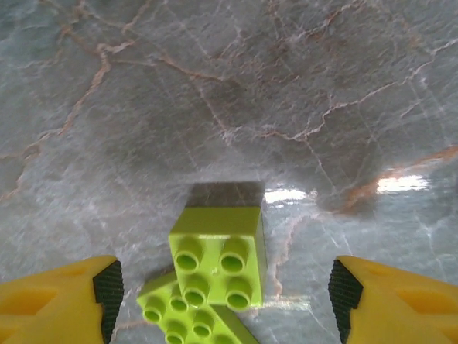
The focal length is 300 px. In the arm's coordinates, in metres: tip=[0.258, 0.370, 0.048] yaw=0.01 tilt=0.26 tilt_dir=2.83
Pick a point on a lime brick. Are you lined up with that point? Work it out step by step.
Lime brick: at (219, 256)
Spot straight below the gripper: (232, 251)
Error right in the image: about -0.004 m
Error up in the image: about -0.001 m
Image right, in the arm's axes = (cos(yaw), sin(yaw)) = (cos(0.01), sin(0.01)) = (1.000, 0.010)
Image up, in the arm's axes = (-sin(yaw), cos(yaw)) = (-0.010, 1.000)
Move = error right * image right + error up * image up = -0.004 * (1.000, 0.010) + (-0.001) * (-0.010, 1.000) = (-0.004, -0.001) m
New position = tip + move = (0.258, 0.370) + (-0.004, -0.001) = (0.254, 0.369) m
Length of the move = sqrt((-0.004)^2 + (-0.001)^2) = 0.004 m
Lined up (within 0.02 m)? 0.004 < 0.02, so yes
